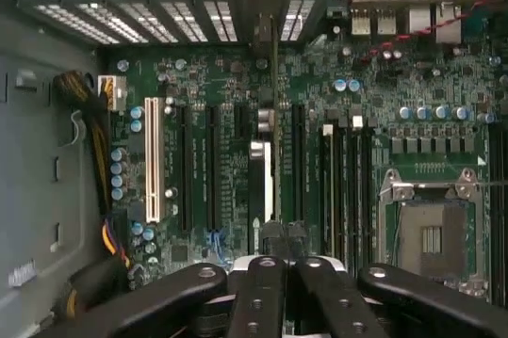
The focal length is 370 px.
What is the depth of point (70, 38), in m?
0.23
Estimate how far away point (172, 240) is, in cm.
26.5
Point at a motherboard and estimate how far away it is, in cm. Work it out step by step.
Location: (367, 123)
Edges: (111, 155), (490, 152)
Size in the image = √((490 - 111)² + (155 - 152)²) = 379 px
Physical size ≈ 27.2 cm
Distance = focal length × physical size / size in the image = 370 × 27.2 / 379 = 26.6 cm
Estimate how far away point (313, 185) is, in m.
0.27
